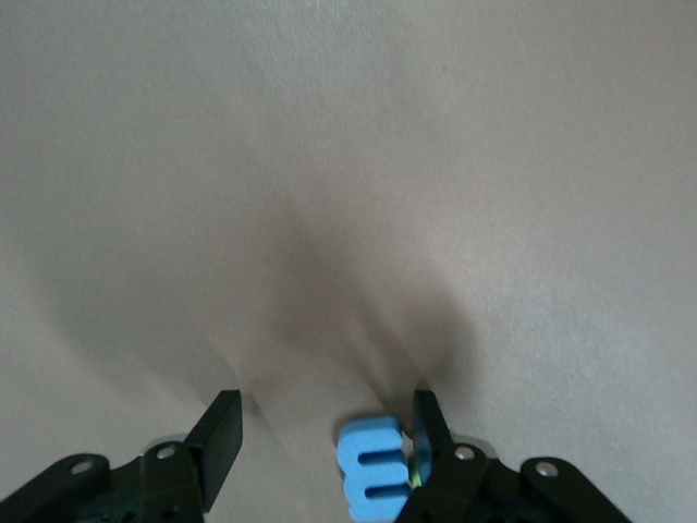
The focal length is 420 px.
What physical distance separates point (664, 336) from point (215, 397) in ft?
0.52

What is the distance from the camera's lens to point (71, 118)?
14.3 cm

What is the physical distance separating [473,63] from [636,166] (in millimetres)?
60

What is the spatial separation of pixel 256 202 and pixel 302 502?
115 mm

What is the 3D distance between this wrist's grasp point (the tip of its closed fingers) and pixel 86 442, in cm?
9.5

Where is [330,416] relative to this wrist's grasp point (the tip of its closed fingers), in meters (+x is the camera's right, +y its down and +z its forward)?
(0.002, -0.007, -0.010)

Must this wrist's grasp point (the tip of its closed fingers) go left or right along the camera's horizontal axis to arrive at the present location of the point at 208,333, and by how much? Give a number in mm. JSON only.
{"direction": "left", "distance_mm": 42}

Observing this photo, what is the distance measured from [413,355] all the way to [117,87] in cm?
13.5

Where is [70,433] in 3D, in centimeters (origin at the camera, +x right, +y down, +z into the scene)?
(-11.2, 6.6, 16.6)

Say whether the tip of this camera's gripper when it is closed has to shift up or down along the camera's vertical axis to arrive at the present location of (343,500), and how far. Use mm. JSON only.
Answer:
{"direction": "down", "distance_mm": 27}

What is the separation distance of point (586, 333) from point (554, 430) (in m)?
0.04

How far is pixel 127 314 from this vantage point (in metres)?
0.15

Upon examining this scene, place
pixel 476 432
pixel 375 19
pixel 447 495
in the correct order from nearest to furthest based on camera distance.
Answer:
pixel 447 495
pixel 375 19
pixel 476 432

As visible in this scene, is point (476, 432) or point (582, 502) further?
point (476, 432)

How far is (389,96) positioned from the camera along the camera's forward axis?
5.25 inches

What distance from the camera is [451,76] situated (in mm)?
131

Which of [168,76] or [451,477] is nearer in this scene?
[451,477]

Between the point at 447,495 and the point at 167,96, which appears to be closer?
the point at 447,495

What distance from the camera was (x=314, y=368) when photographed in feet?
0.50

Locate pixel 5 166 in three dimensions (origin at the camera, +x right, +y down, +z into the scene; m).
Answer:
(-0.123, -0.035, 0.148)

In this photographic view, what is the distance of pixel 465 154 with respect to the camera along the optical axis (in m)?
0.13

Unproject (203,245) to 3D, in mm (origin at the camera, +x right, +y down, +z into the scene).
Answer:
(-52, -7, 147)

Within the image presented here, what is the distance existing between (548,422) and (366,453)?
65 millimetres

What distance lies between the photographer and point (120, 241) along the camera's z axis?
0.491 ft

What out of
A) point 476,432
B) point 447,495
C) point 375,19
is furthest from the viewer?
point 476,432

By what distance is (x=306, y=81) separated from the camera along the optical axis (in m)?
0.14

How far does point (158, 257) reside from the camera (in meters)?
0.15
